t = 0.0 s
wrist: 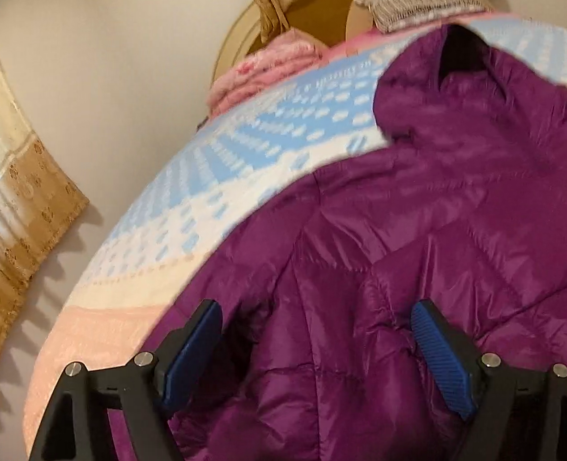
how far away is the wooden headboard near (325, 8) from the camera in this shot about 114.2 centimeters
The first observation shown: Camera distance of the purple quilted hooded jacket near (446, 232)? about 12.3 centimeters
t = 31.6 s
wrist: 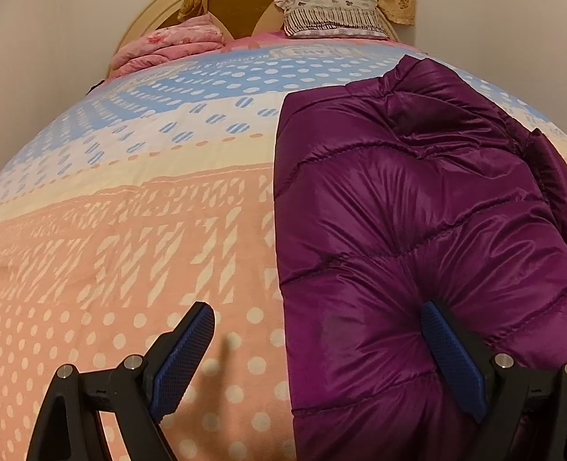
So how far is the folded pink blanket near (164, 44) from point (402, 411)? about 142.5 centimeters
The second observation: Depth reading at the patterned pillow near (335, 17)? about 111.6 centimeters
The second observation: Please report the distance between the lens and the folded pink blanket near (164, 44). about 97.8 centimeters
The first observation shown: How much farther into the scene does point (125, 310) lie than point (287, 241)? about 15.8 centimeters
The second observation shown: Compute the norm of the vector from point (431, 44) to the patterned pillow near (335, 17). about 78.6 centimeters
